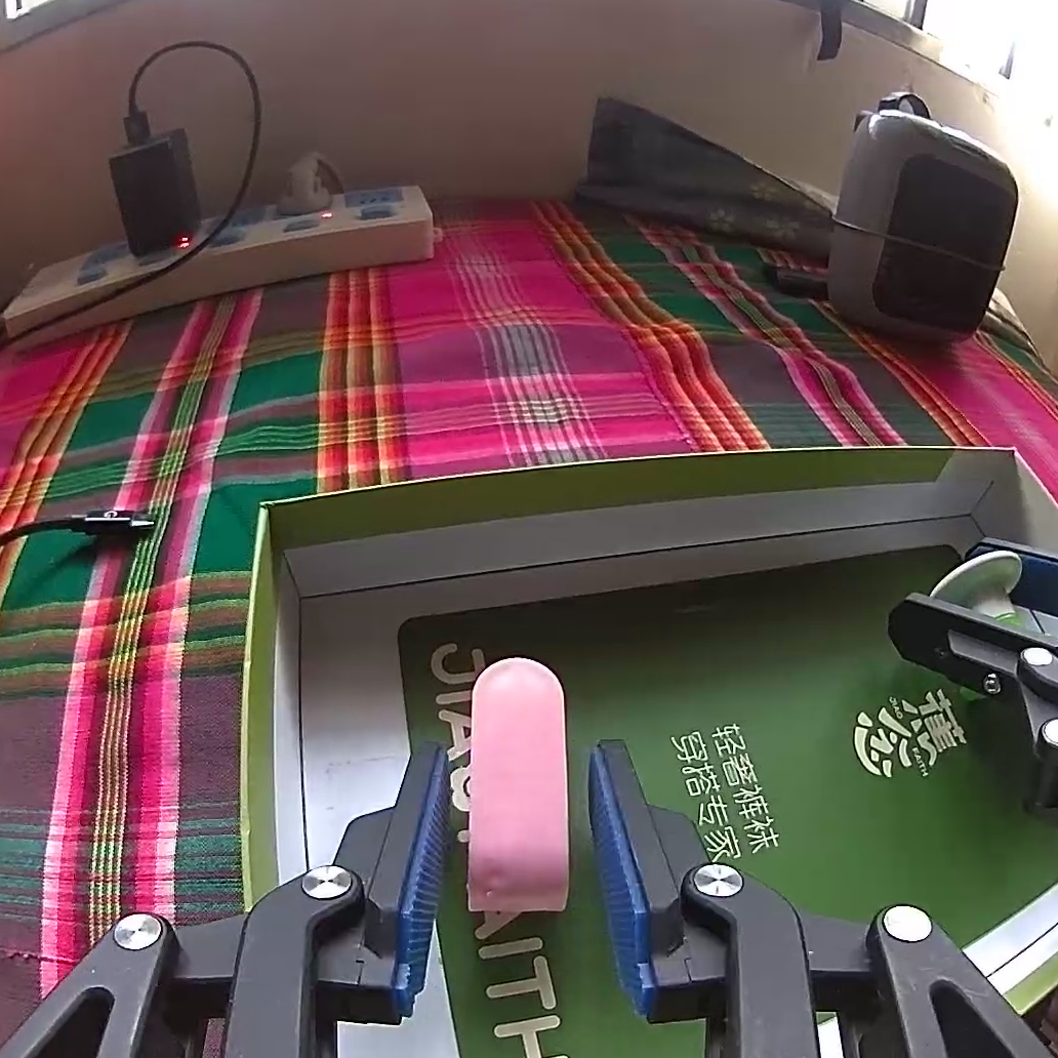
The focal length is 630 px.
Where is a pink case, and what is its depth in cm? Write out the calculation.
Position in the image: (517, 788)
Opposite edges: (468, 787), (567, 787)
Apparent span = 567 - 468 = 99 px
True span ~ 1.8 cm
Depth = focal length * true span / apparent span = 630 * 1.8 / 99 = 11.5 cm
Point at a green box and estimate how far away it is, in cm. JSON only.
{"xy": [270, 680], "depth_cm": 12.2}
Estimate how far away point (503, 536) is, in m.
0.157
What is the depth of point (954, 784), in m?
0.134
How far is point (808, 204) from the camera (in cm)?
34.2
